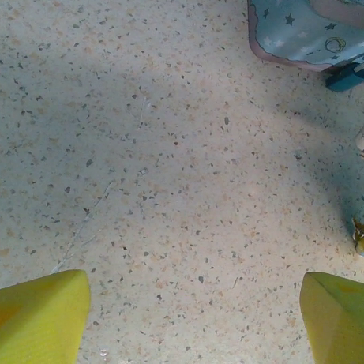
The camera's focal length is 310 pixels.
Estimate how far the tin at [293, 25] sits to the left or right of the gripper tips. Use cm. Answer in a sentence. The left/right gap between the gripper fingers and the tin at [293, 25] measures 6.1 centimeters right.
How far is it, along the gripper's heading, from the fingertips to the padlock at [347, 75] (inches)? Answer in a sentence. Along the tool axis, the padlock at [347, 75] sits beyond the tool tip by 6.9 inches.
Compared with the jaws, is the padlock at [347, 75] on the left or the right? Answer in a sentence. Horizontally, the padlock at [347, 75] is offset from the gripper to the right.
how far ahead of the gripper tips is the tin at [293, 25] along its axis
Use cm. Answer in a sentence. The approach-axis offset between the TCP and the tin at [293, 25] is 14.6 centimeters.
